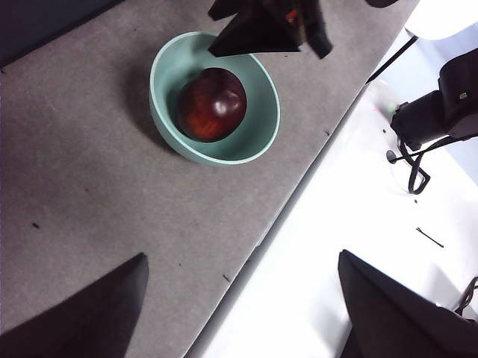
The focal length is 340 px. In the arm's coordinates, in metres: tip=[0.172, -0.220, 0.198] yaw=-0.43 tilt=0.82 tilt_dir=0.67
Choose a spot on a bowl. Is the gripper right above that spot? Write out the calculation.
Bowl: at (258, 145)
Spot straight below the gripper: (150, 286)
Offset right in the image: about 0.074 m
Offset up in the image: about 0.117 m
Image right, in the arm's axes = (cos(yaw), sin(yaw)) = (cos(-0.43), sin(-0.43)) = (0.909, -0.417)
Image up, in the arm's axes = (-sin(yaw), cos(yaw)) = (0.417, 0.909)
Move = offset right * image right + offset up * image up = 0.074 * (0.909, -0.417) + 0.117 * (0.417, 0.909) = (0.116, 0.075) m
Target = tip + move = (0.172, -0.220) + (0.116, 0.075) = (0.288, -0.145) m
Length of the move = sqrt(0.116^2 + 0.075^2) = 0.138 m
Lined up (within 0.02 m)? 0.138 >= 0.02, so no
